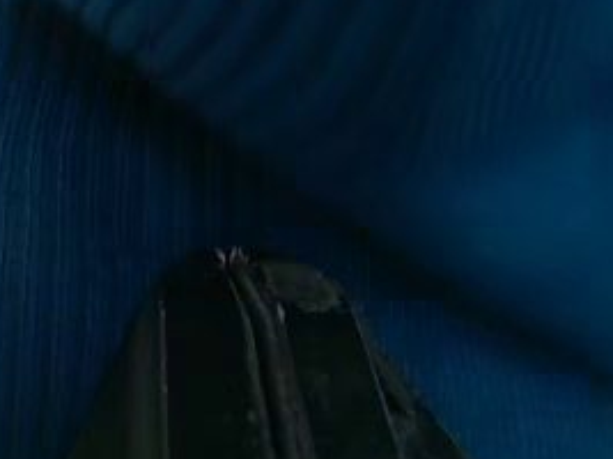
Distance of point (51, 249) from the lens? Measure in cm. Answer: About 8.5 cm
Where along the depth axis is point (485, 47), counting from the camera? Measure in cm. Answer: About 6.6 cm
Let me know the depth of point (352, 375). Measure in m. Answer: About 0.069 m
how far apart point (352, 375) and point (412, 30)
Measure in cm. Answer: About 2.5 cm
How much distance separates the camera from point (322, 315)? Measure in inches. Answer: About 3.0 in
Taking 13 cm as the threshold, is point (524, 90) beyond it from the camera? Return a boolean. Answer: False
